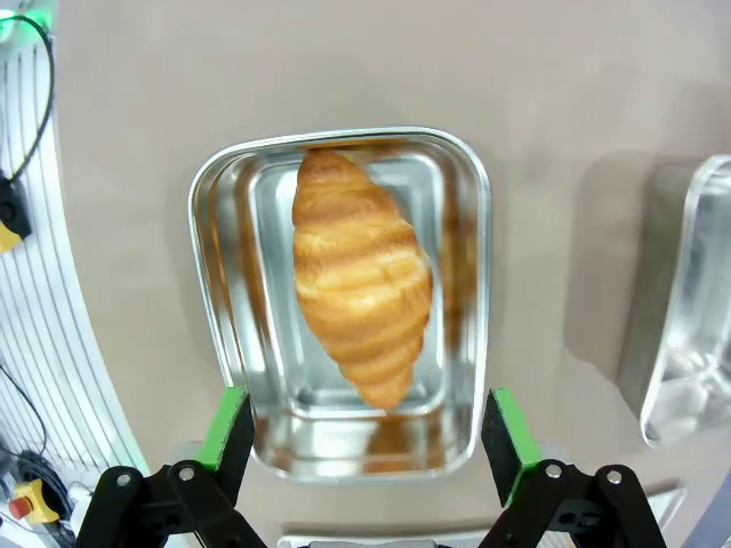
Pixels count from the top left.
- Distance, the container located at 206,284 to the croissant located at 361,291 (inches)?
= 2.8
- How much distance separates the camera from the container located at 206,284 (inches)?
= 7.0
- Depth of the croissant located at 361,291 from the viewer (inches)?
= 7.3
- which is nearer, the surface at 625,169 or the surface at 146,315
= surface at 625,169
- Give me the depth of the surface at 468,418. Measure in inches.
= 8.1
- Compute the depth of the surface at 105,462 in camera coordinates. Measure in inches.
= 19.7
- distance from camera to the surface at 72,474 (inches)?
= 20.0
